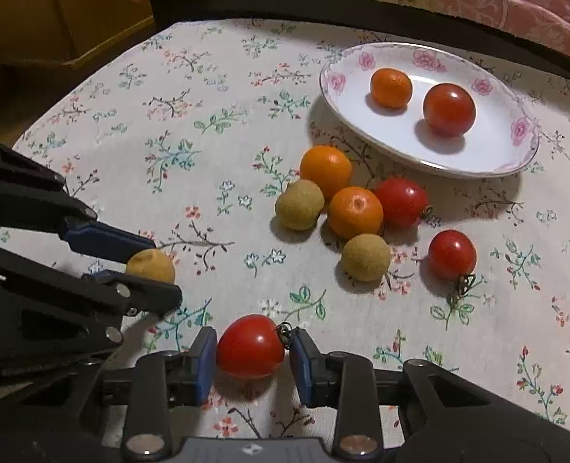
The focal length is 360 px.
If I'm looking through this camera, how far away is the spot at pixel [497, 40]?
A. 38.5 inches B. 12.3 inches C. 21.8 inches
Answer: B.
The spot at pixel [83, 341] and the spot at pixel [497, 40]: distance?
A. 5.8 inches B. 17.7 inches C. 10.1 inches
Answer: B.
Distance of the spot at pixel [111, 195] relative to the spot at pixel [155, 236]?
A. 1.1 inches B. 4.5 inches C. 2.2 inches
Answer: C.
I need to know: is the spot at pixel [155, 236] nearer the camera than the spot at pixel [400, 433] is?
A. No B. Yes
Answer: A.
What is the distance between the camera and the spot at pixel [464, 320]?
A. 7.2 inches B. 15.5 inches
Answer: A.
